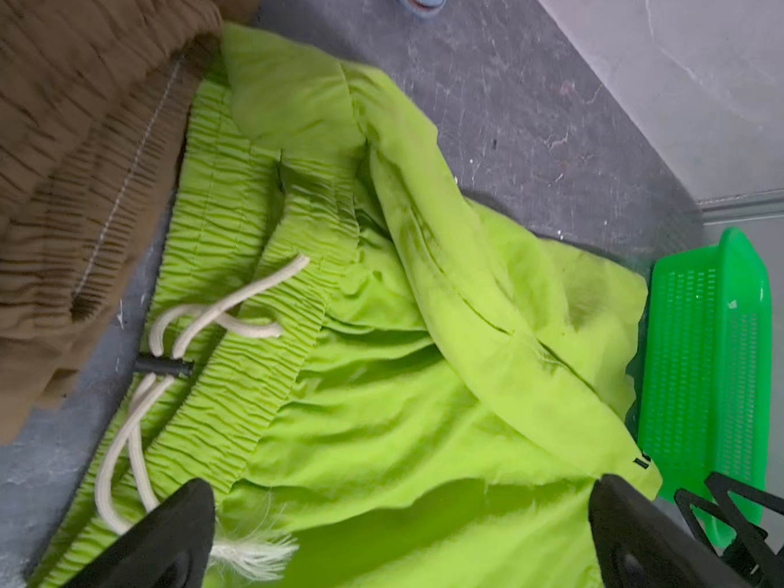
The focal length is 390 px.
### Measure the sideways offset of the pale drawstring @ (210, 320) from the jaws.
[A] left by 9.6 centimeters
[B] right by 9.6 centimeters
A

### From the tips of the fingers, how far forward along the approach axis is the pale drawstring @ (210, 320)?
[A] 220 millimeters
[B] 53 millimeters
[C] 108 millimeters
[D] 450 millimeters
C

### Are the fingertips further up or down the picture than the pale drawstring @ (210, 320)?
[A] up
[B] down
B

